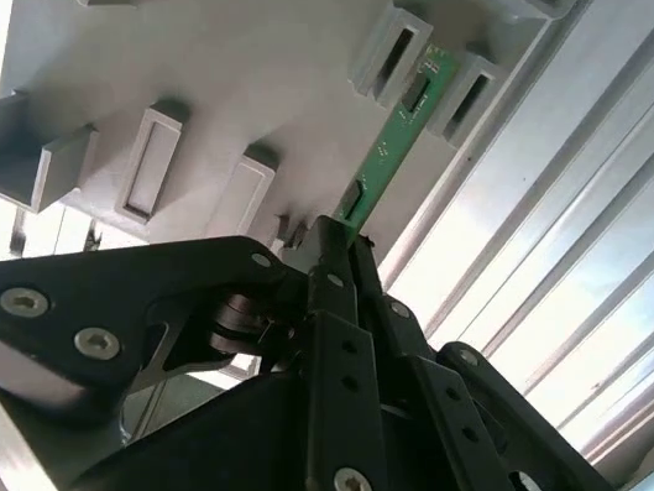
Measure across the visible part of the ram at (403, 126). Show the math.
Physical size ≈ 6.3 cm
Edge pixels: (347, 228), (446, 52)
Apparent size = sqrt((446 - 347)^2 + (228 - 52)^2) = 202 px
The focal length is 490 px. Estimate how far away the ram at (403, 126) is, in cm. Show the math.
Depth = focal length * physical size / apparent size = 490 * 6.3 / 202 = 15.3 cm
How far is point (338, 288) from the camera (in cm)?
12.4
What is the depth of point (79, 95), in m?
0.228
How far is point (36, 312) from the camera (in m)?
0.074
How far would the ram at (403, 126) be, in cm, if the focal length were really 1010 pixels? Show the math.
Depth = focal length * physical size / apparent size = 1010 * 6.3 / 202 = 31.5 cm
